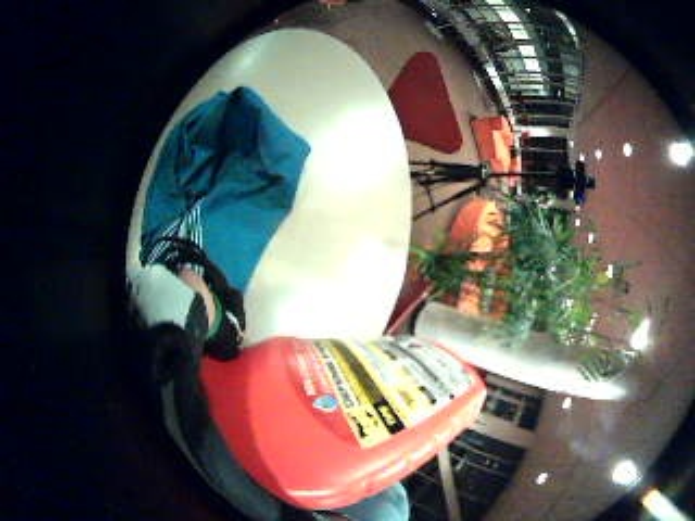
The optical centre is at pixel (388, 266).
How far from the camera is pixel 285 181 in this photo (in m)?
0.189

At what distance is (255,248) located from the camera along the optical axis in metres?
0.195
